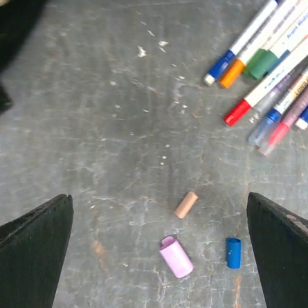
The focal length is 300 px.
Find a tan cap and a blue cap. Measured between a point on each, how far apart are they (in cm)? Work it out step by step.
Tan cap: at (186, 204), depth ≈ 33.3 cm
Blue cap: at (233, 252), depth ≈ 32.9 cm
Difference across the image ≈ 7.3 cm
Depth difference = 33.3 - 32.9 = 0.4 cm
Total distance = √(difference across the image² + depth difference²) = √(7.3² + 0.4²) = 7.3 cm
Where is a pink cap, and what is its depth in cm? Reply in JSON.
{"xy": [175, 257], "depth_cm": 33.1}
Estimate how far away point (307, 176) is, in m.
0.328
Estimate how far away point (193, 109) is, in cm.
33.0
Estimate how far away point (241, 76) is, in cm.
32.2
